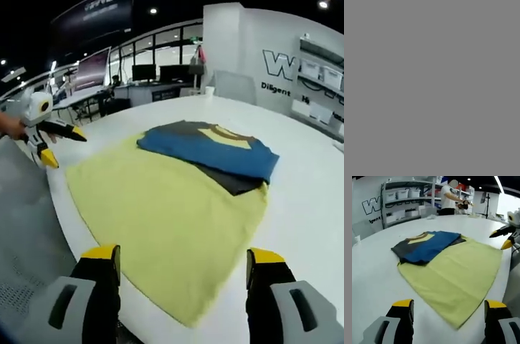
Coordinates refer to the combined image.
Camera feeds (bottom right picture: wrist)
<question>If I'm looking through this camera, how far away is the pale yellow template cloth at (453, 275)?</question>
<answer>20.9 cm.</answer>
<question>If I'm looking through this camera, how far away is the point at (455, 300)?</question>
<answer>15.2 cm.</answer>
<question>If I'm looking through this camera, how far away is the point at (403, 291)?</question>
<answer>17.8 cm.</answer>
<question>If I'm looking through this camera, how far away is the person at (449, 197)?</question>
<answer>125.7 cm.</answer>
